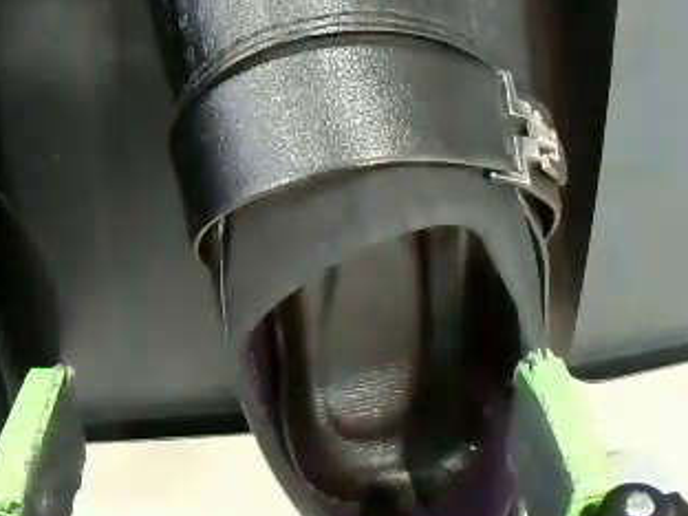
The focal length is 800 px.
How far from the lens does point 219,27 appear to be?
0.439 feet

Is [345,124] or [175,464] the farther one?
[175,464]

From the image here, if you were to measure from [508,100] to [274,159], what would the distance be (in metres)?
0.049

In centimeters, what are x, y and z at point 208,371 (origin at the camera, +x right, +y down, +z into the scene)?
(-4.3, 3.7, 25.4)

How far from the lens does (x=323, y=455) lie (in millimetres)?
217

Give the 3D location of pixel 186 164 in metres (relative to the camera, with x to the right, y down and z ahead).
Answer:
(-0.028, -0.017, 0.141)

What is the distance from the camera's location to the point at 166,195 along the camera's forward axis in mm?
223

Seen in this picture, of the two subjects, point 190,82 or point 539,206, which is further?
point 539,206

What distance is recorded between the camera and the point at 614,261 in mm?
264

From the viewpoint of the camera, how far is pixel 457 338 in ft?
0.706

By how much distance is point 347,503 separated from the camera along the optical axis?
201 mm

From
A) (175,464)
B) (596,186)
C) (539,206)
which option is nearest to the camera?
(539,206)

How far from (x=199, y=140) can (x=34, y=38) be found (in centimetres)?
8.7

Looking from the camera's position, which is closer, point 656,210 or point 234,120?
point 234,120

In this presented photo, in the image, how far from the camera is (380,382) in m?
0.223

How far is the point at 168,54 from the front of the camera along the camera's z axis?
0.476 feet

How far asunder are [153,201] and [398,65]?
112mm

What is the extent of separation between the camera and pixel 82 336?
0.239 m

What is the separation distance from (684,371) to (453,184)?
0.944ft

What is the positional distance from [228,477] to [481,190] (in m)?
0.242

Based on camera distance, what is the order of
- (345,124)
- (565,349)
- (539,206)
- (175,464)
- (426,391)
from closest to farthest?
1. (345,124)
2. (539,206)
3. (426,391)
4. (565,349)
5. (175,464)

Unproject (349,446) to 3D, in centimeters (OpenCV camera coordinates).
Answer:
(0.2, 5.4, 22.4)

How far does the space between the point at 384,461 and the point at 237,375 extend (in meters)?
0.089
